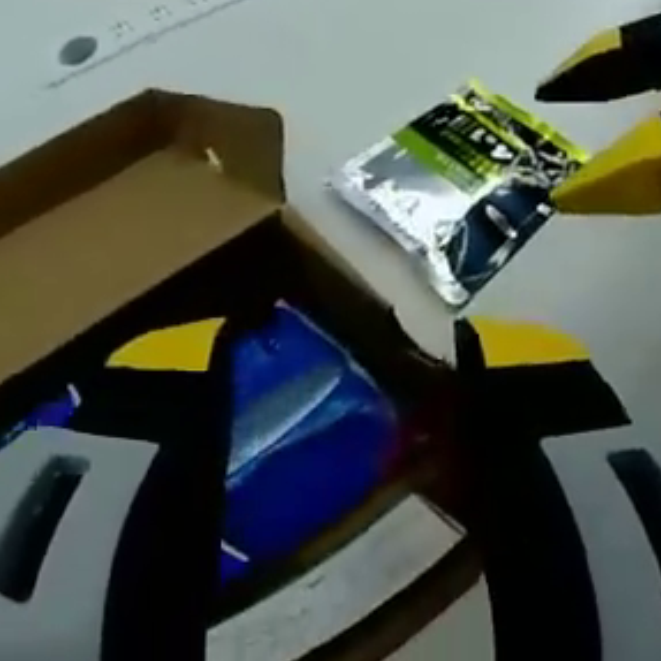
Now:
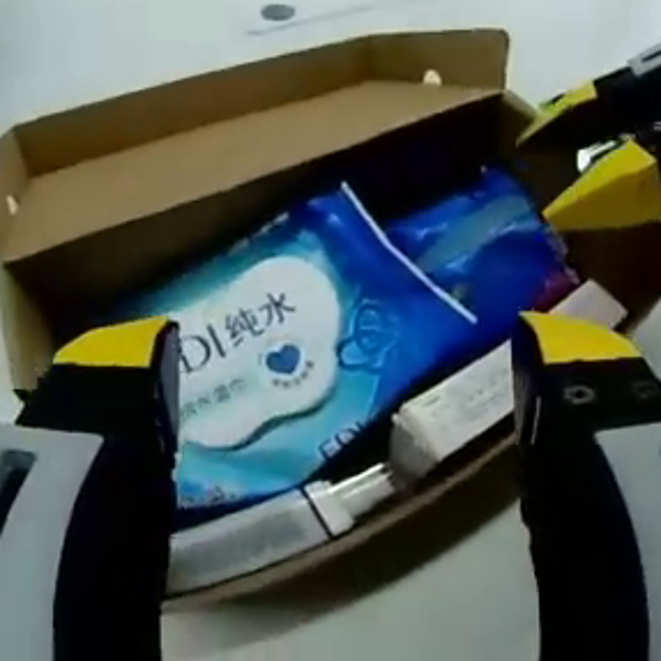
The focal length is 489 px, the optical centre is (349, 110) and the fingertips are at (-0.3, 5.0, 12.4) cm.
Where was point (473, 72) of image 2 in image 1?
[251, 166]
